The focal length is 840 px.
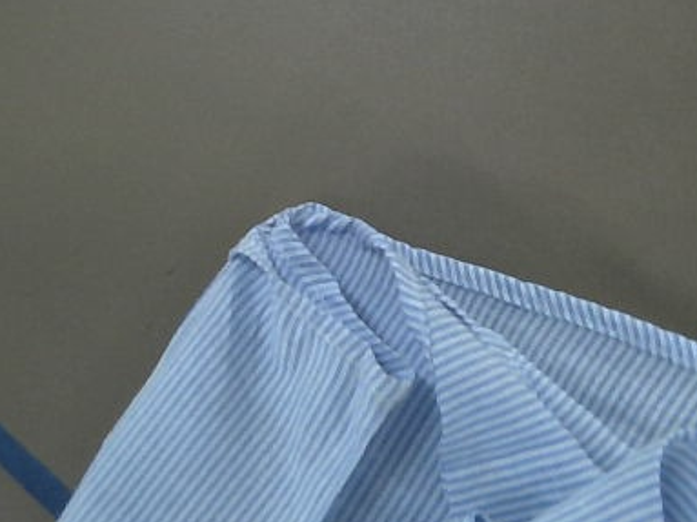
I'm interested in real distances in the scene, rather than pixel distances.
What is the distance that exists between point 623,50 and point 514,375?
0.09 m

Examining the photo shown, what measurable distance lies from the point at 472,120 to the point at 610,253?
5.1 centimetres

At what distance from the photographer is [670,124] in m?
0.21

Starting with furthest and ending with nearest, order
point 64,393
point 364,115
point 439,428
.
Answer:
point 64,393, point 364,115, point 439,428

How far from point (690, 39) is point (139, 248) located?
16.8 centimetres

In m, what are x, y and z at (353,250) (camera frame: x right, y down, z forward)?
(0.001, -0.003, 0.220)

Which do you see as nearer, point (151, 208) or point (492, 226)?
point (492, 226)

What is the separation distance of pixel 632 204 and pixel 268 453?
0.11 meters

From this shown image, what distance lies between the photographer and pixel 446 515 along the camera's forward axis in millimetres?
211

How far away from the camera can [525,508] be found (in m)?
0.20

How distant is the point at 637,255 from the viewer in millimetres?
216

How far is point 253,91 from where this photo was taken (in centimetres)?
25.1

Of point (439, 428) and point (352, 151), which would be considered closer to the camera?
point (439, 428)

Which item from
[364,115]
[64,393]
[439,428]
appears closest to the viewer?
[439,428]

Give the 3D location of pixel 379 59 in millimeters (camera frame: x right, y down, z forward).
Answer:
(9, -58, 239)

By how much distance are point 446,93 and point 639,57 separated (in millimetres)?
51

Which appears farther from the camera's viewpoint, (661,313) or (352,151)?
(352,151)

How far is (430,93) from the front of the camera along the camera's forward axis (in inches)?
9.20

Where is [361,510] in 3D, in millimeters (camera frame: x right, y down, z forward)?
(3, 62, 215)

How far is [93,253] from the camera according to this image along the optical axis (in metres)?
0.26

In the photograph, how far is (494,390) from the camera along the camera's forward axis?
19.9 cm

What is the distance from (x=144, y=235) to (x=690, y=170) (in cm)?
15.7

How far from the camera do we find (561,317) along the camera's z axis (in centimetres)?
21.9
